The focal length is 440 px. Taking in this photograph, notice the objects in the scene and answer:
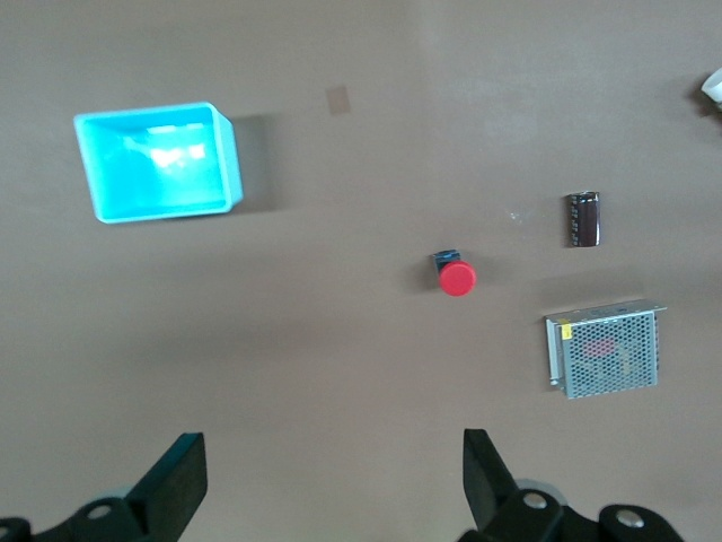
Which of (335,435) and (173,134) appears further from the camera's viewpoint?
(335,435)

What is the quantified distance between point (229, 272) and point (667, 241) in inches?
21.07

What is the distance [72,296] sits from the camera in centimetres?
55.1

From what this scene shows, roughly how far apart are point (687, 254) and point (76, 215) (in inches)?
29.36

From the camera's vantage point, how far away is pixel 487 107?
0.493m

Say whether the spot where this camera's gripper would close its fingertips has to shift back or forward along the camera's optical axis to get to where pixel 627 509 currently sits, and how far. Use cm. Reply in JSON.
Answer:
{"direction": "back", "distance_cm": 6.6}

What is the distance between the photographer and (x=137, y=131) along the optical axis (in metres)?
0.496

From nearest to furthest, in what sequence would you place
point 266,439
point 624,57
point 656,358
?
1. point 624,57
2. point 656,358
3. point 266,439

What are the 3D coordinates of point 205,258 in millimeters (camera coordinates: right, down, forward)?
(-195, -22, 537)

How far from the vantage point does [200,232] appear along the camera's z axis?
53.0cm

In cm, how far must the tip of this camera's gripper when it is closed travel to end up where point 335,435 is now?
45.4

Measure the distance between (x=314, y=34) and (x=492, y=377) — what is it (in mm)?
464

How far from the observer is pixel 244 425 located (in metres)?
0.589

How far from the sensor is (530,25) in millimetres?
472

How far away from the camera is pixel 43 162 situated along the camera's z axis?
1.684 feet

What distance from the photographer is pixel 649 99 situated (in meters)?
0.488

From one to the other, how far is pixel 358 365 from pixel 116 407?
33.2cm

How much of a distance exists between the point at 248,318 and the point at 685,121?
1.852 feet

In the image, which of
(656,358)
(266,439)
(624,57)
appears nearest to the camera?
(624,57)

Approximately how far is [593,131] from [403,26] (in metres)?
0.246

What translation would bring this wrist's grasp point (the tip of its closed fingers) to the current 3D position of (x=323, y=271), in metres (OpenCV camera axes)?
(-0.040, -0.068, 0.375)

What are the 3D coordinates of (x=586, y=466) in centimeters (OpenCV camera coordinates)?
(30.5, 26.3, 59.6)

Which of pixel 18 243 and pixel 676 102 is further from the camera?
pixel 18 243

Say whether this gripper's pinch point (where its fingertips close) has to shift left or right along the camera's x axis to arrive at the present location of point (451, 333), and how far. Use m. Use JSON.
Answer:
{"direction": "right", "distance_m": 0.121}

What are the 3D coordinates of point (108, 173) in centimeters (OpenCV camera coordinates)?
(-27.9, -11.2, 47.3)

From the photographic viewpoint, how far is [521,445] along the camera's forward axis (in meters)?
0.590

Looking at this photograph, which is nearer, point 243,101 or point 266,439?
point 243,101
